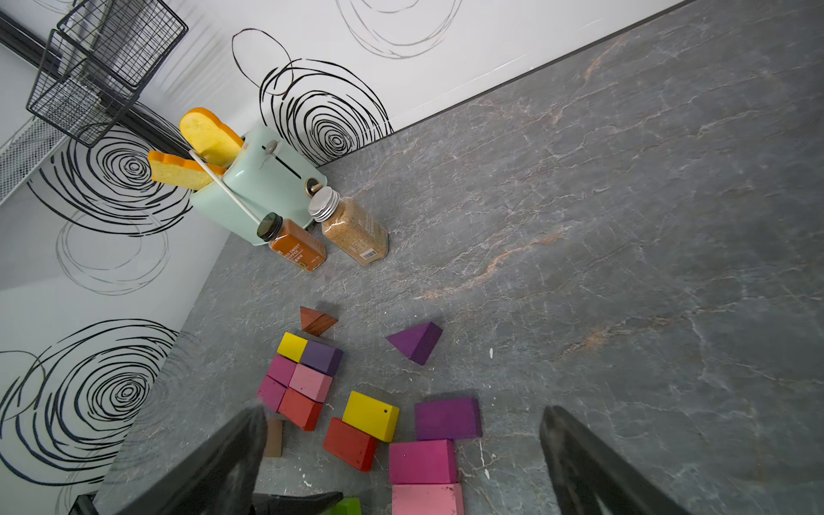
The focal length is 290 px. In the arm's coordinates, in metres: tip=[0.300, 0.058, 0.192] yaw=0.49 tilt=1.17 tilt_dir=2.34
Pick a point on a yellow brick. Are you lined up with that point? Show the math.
Yellow brick: pixel (370, 415)
Where the gripper would land, going straight down: (536, 455)
Offset right in the picture ~ -0.152 m
Offset up in the picture ~ 0.036 m
Picture right, in the arm's axes = (cos(yaw), sin(yaw)) = (cos(0.49), sin(0.49)) = (0.882, 0.471)
Picture up, in the arm's axes = (-sin(yaw), cos(yaw)) = (-0.471, 0.882)
Move = offset right * picture right + offset up * picture up = -0.152 * (0.882, 0.471) + 0.036 * (-0.471, 0.882) = (-0.151, -0.040) m
Goal = tip + move = (0.300, 0.058) + (-0.151, -0.040) = (0.149, 0.018) m
Length of the move = sqrt((-0.151)**2 + (-0.040)**2) = 0.156 m
Lined up (within 0.02 m)? 0.156 >= 0.02, so no
